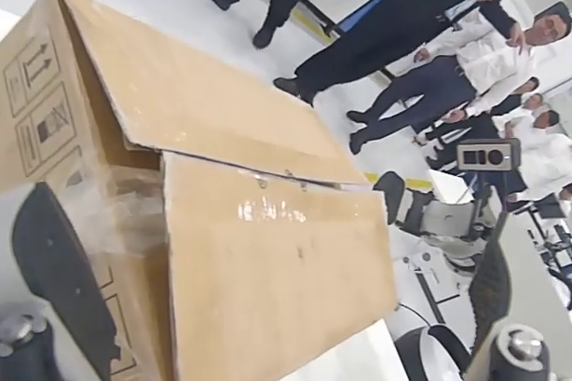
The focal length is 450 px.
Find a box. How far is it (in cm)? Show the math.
Location: (231, 232)
Endpoints: (14, 28), (298, 368)
Span in the image = √((298 - 14)² + (368 - 28)²) = 443 px
Real span ≈ 25.6 cm
Depth = focal length × real span / span in the image = 450 × 25.6 / 443 = 26.0 cm
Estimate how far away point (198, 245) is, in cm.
21.2
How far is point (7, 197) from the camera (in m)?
0.099
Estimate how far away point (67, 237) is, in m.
0.110
